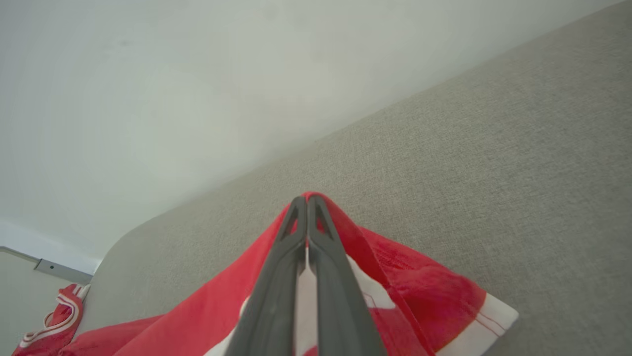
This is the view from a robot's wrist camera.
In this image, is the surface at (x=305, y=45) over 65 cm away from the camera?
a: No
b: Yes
a
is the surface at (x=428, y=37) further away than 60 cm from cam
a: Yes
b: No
b
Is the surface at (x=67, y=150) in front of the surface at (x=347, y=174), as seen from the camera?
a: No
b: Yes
a
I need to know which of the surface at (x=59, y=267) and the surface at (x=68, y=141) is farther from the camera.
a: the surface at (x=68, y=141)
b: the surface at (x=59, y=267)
b
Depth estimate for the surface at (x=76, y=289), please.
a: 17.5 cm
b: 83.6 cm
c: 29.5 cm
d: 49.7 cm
d
